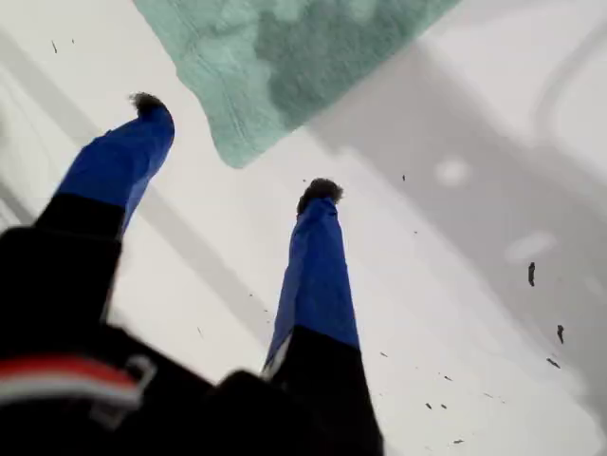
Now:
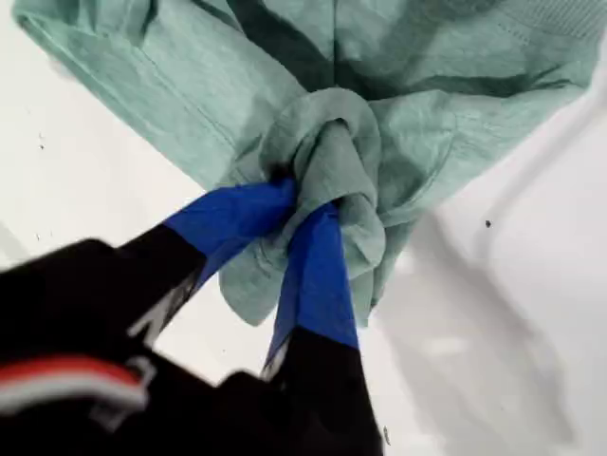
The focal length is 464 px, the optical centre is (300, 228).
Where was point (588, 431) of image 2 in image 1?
out of view
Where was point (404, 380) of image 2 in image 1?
[598, 240]
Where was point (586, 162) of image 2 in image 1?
out of view
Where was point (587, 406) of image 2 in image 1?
out of view
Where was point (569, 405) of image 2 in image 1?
out of view
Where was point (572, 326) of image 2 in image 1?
out of view
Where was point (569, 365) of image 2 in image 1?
out of view
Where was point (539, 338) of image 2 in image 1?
out of view
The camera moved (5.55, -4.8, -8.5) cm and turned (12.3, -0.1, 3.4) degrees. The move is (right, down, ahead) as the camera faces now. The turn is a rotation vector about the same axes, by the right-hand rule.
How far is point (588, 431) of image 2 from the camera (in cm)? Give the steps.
Same point in image 1: out of view, so can't triangulate
Estimated depth ≈ 21.8 cm
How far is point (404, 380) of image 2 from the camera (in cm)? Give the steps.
Same point in image 1: (598, 240)
Lens distortion: small
With the camera's turn undone = (598, 240) rotated by (-12.3, 0.1, -3.4) degrees = (610, 323)
Shift in x = 610 − 404 = 206 px
Pixels from centre = 610 − 300 = 310 px
Depth = (focal length × move right − pixels from centre × move ahead) ÷ shift = (464 × 5.55 − 310 × (-8.5)) ÷ 206 = (2575.2 − (-2635)) ÷ 206 = 5210.2 ÷ 206 = 25.3 cm
